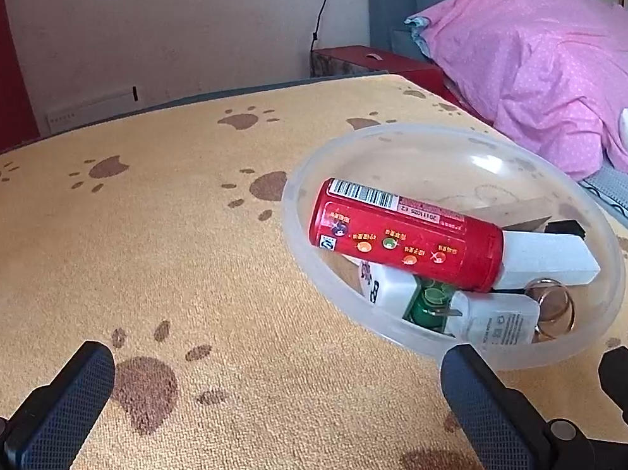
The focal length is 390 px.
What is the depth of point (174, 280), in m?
0.226
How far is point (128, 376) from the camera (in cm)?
17.5
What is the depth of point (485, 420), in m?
0.075
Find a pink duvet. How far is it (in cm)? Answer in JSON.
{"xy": [550, 61], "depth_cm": 85.6}
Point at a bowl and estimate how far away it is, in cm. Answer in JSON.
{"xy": [458, 170], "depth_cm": 29.8}
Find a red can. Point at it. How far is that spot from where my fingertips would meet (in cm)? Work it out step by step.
Where the fingertips would meet: pixel (274, 333), depth ≈ 13.1 cm
Red can: pixel (368, 223), depth ≈ 16.8 cm
Ahead = object depth − fingertip depth = 16.8 − 13.1 = 3.7 cm
Right of the fingertips ≈ 4.1 cm
Down from the fingertips ≈ -3.8 cm
Distance = √(ahead² + right² + down²) = √(3.7² + 4.1² + (-3.8)²) = 6.7 cm
